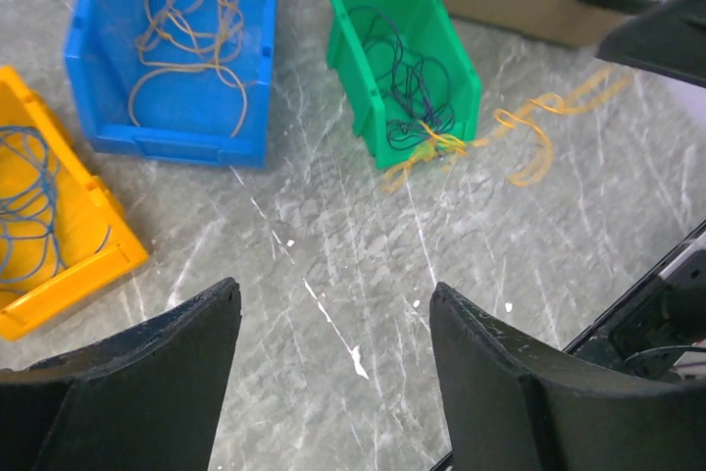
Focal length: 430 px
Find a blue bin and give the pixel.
178,103

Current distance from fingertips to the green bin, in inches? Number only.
16.5

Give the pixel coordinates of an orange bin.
17,222

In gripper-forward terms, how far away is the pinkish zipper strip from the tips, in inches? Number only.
not found

